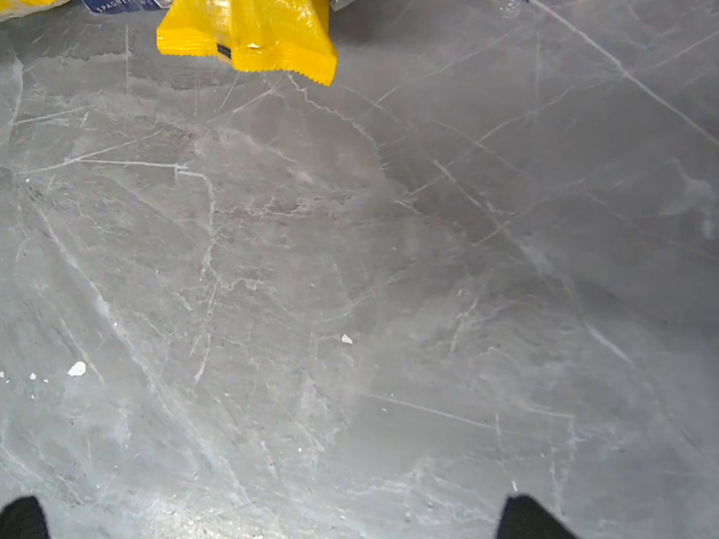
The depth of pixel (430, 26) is 0.29 metres.
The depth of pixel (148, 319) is 0.29 metres.
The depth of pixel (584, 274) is 0.26 metres.
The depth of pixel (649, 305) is 0.25 metres.
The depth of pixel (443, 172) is 0.27 metres.
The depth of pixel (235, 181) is 0.29 metres.
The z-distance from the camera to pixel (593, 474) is 0.25 metres.
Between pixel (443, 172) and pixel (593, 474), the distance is 0.15 metres.
